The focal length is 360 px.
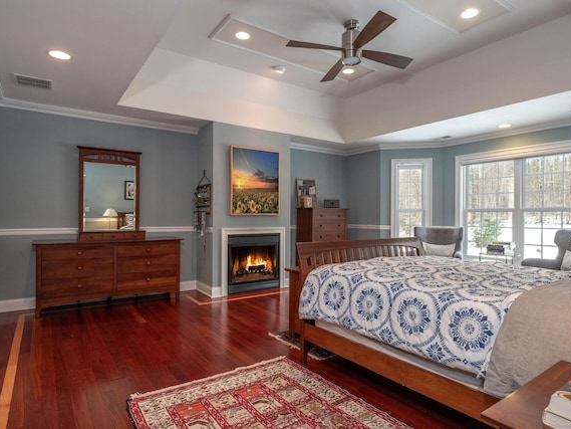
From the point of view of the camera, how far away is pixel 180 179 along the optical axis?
5.36m

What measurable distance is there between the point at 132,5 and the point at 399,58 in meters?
2.47

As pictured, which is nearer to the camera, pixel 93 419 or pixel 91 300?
pixel 93 419

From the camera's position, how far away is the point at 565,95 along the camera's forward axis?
384 centimetres

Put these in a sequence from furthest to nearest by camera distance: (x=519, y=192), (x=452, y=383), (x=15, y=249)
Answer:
(x=519, y=192) → (x=15, y=249) → (x=452, y=383)

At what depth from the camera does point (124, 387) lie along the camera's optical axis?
95.6 inches

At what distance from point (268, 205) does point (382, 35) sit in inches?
108

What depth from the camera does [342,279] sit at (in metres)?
2.55

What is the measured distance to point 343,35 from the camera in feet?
11.9

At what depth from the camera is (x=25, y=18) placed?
254 cm

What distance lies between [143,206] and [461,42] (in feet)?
15.0

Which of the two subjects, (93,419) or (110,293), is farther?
(110,293)

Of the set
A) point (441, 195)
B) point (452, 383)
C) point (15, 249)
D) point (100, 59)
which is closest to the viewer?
point (452, 383)

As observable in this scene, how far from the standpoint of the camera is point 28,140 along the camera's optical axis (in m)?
4.36

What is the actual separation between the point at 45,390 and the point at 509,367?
276 cm

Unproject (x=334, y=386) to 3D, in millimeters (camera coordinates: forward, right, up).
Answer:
(2405, 331, -1156)

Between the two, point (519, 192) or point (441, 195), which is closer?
point (519, 192)

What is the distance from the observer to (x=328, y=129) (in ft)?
20.5

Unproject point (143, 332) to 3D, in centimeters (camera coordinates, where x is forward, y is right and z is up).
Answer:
(353, -141, -116)

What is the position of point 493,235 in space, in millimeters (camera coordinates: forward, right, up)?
(5841, 3405, -345)

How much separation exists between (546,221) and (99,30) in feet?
19.7

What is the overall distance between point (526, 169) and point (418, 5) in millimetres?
3414

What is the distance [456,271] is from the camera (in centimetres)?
259
